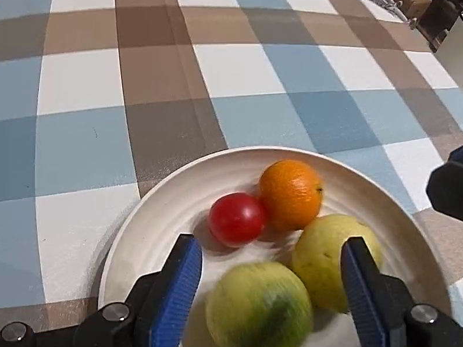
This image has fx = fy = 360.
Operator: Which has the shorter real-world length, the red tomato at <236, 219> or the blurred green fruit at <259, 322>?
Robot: red tomato
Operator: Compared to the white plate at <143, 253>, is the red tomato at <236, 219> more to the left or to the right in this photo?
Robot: right
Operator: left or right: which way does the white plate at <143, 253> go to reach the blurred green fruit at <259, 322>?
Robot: right
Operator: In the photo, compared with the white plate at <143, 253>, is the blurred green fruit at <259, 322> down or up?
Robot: down
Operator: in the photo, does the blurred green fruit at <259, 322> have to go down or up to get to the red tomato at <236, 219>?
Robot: up
